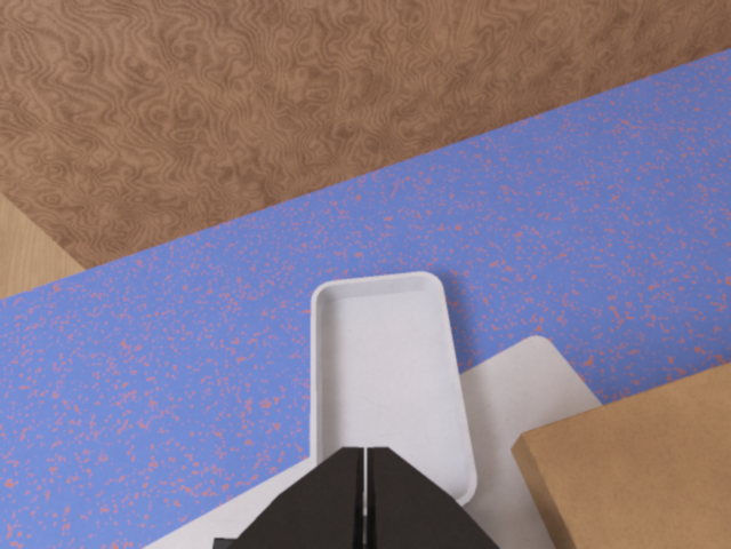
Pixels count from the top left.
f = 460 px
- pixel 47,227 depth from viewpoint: 54 cm
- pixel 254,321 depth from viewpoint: 32 cm
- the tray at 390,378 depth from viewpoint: 29 cm
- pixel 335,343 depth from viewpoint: 30 cm
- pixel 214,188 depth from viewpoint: 58 cm
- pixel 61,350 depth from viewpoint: 33 cm
